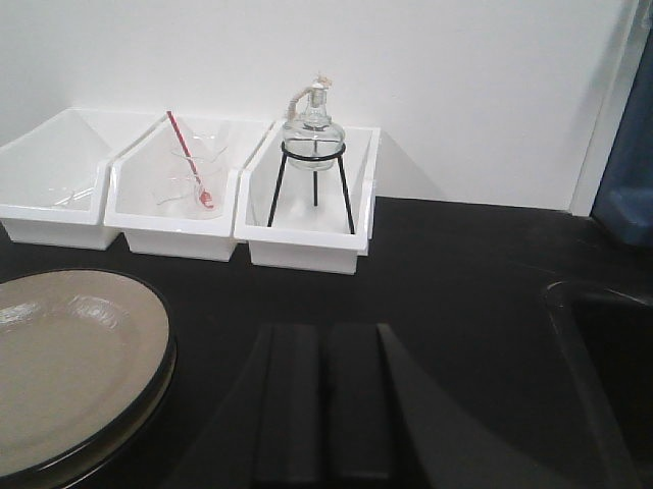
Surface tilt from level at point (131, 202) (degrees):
72°
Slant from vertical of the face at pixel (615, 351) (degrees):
89°
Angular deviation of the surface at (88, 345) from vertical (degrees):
85°
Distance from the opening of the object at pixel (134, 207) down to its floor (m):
0.105 m
